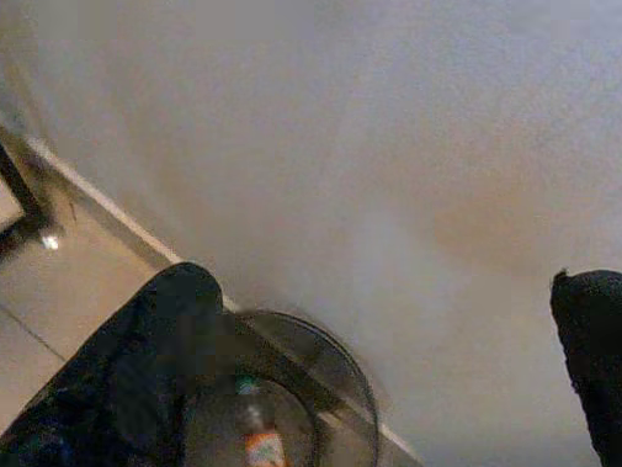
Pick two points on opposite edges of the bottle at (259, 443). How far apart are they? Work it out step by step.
Physical span ≈ 4.6 cm
Endpoints: (246, 446), (281, 438)
Apparent span = √((281 - 246)² + (446 - 438)²) = 36 px
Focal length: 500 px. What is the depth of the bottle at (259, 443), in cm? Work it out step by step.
Distance from the camera = focal length · physical span / apparent span = 500 · 4.6 / 36 = 63.9 cm
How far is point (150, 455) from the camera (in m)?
0.066
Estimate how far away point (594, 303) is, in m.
0.088
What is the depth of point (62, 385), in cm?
6.4
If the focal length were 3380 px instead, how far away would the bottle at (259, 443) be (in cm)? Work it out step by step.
Distance from the camera = focal length · physical span / apparent span = 3380 · 4.6 / 36 = 431.9 cm
